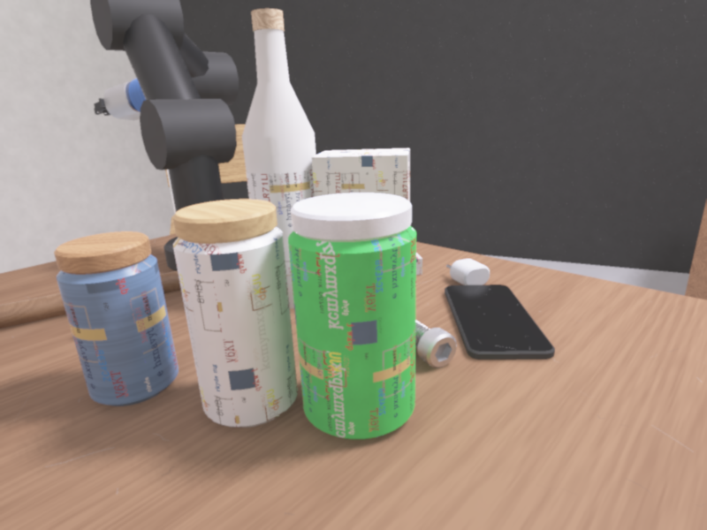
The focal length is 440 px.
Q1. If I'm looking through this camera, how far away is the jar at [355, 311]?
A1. 252 millimeters

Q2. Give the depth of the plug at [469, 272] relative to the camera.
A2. 515 millimeters

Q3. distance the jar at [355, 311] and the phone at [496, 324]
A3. 215 millimeters

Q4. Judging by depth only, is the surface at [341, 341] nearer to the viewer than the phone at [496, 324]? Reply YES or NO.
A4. YES

